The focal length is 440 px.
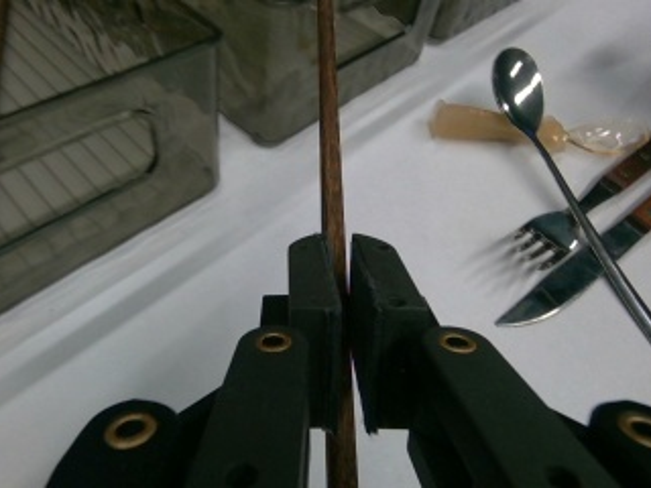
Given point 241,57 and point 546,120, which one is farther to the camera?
point 546,120

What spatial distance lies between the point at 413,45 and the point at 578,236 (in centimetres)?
15.4

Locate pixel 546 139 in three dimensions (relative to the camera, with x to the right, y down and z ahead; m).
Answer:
(0.129, -0.061, 0.265)

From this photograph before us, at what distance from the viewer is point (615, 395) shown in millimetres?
186

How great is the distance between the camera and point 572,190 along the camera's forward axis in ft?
0.840

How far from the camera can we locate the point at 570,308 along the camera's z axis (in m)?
0.209

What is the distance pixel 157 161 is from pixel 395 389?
0.432 feet

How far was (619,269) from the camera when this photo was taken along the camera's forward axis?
0.221 meters

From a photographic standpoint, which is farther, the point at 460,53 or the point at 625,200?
the point at 460,53

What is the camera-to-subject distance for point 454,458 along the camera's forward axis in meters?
0.064

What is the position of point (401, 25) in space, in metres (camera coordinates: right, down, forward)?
(0.045, -0.130, 0.265)

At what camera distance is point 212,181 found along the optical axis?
20.7cm

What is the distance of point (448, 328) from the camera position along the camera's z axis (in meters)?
0.075

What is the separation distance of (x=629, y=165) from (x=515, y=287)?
121 millimetres

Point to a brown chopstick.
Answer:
[330,153]

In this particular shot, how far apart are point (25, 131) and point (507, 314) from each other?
7.63 inches

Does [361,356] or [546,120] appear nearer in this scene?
[361,356]

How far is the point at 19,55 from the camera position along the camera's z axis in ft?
0.797
